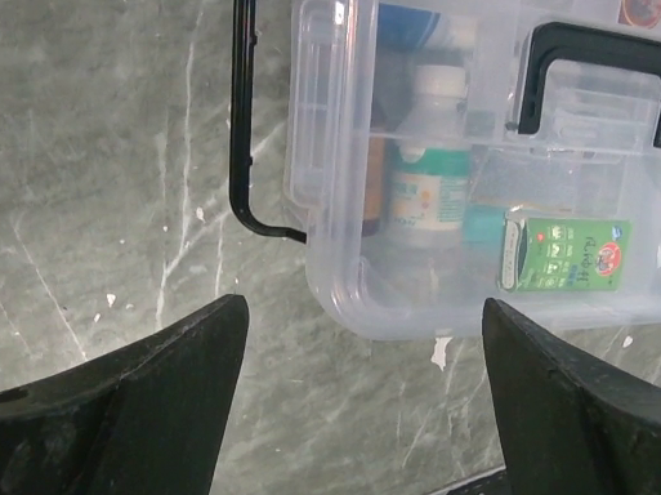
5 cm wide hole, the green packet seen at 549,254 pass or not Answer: Yes
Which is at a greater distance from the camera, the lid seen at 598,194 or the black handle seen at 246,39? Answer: black handle
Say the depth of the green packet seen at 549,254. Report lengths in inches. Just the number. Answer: 8.4
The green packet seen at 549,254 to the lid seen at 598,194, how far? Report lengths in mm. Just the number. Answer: 33
